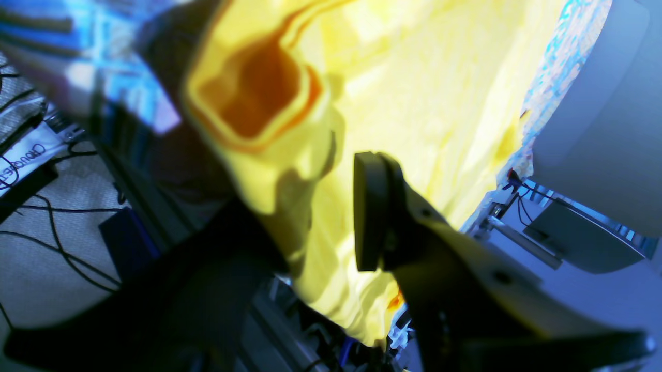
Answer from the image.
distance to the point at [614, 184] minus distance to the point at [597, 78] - 0.166m
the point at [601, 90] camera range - 0.795m
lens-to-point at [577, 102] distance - 0.864m
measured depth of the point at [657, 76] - 0.675m
